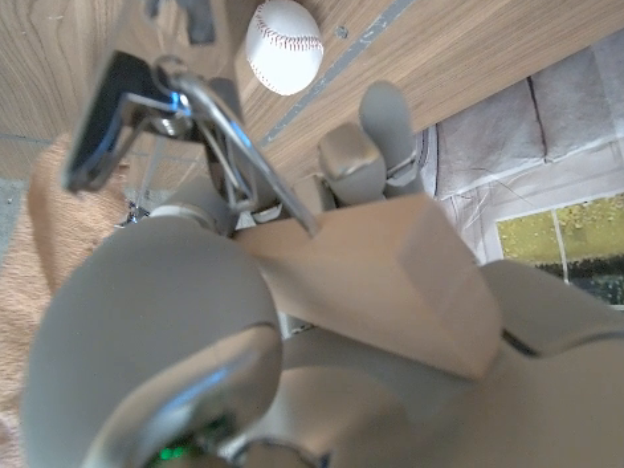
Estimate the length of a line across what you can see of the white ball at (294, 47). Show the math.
True size ≈ 6.8 cm
Edge pixels: (247, 47), (322, 47)
Apparent size = 322 - 247 = 75 px
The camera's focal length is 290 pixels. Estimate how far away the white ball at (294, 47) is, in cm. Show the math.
Depth = focal length * true size / apparent size = 290 * 6.8 / 75 = 26.3 cm
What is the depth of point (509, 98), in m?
0.462
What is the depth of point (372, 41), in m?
0.336
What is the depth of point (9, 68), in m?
0.322
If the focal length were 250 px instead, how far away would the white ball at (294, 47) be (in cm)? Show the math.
Depth = focal length * true size / apparent size = 250 * 6.8 / 75 = 22.7 cm
